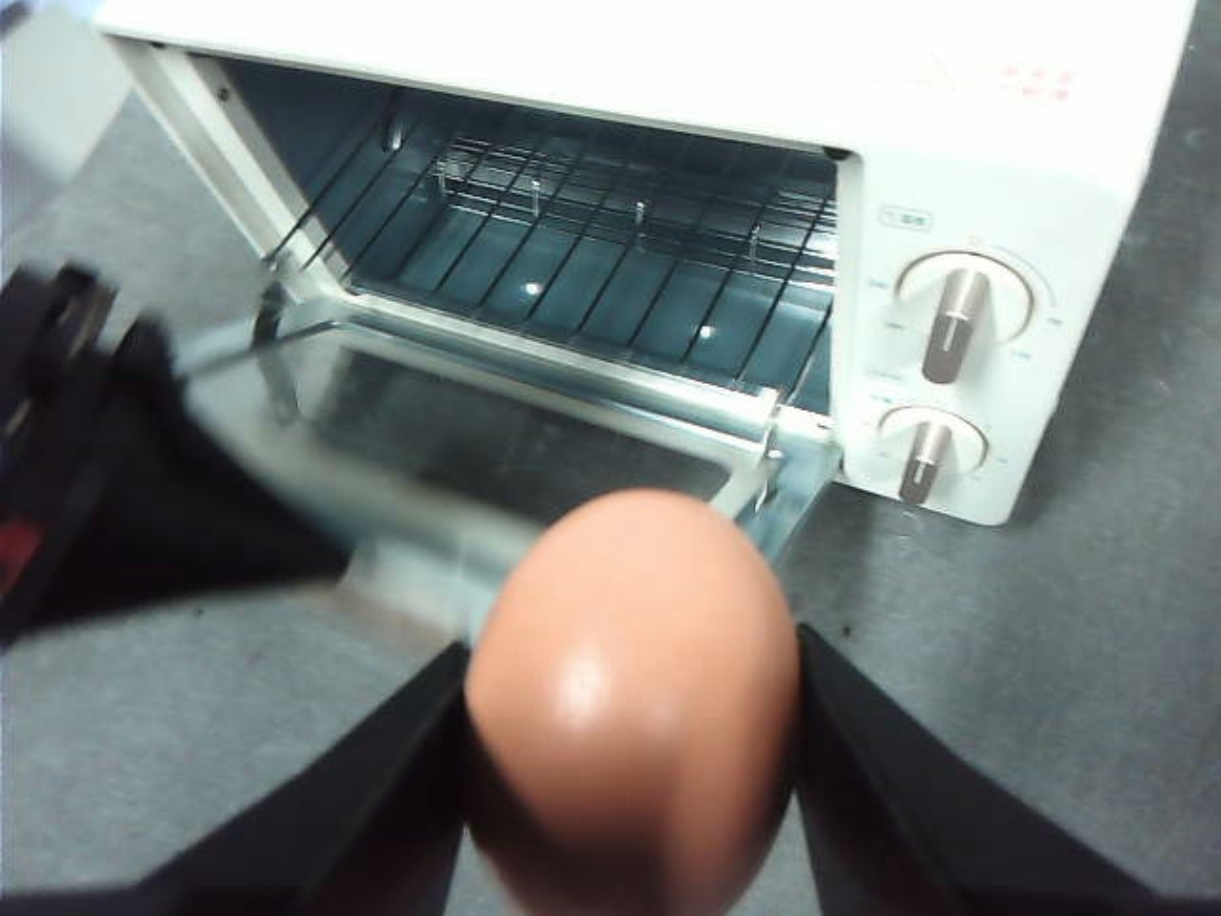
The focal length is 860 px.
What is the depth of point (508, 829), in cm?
9.3
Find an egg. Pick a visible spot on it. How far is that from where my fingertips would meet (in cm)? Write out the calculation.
Where the fingertips would meet: at (632, 662), depth ≈ 12.3 cm
Egg: at (634, 668), depth ≈ 9.1 cm
Ahead = object depth - fingertip depth = 9.1 - 12.3 = -3.2 cm
Right of the fingertips ≈ 0.0 cm
Down from the fingertips ≈ -0.7 cm
Distance = √(ahead² + right² + down²) = √((-3.2)² + 0.0² + (-0.7)²) = 3.3 cm
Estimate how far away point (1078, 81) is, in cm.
21.0
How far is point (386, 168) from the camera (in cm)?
44.7
